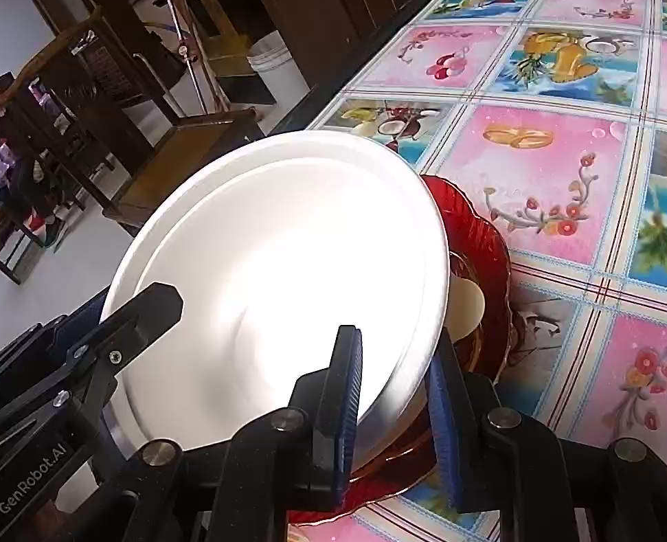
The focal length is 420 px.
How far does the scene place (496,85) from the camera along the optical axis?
1.052ft

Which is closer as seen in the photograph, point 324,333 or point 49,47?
point 324,333

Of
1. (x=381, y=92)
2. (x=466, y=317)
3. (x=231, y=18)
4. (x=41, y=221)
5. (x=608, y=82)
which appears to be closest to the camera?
(x=466, y=317)

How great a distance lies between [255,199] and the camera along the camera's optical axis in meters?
0.192

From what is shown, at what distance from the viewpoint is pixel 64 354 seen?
16.4cm

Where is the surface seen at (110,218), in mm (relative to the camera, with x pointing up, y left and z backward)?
(144, 685, -1159)

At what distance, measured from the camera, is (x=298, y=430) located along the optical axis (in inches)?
3.10

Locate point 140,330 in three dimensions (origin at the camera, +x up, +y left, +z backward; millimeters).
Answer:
(-24, 74, -150)

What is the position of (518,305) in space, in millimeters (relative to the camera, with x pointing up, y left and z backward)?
(-20, -98, -210)

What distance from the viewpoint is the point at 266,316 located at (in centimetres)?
19.5

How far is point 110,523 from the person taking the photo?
0.058 meters

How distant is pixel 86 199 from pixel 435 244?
329.1cm

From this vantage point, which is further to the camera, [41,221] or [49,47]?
[41,221]

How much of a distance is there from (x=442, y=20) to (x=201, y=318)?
17.55 inches

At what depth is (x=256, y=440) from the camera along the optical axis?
0.076 m

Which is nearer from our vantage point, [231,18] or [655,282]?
[655,282]

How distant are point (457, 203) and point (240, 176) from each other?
108mm

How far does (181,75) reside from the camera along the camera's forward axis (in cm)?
318.6

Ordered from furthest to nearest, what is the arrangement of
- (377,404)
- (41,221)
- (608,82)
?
1. (41,221)
2. (608,82)
3. (377,404)

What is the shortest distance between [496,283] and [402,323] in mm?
56

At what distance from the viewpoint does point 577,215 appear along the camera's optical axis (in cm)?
22.2

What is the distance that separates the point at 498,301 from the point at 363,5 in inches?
60.33

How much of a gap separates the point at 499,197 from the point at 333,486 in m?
0.231
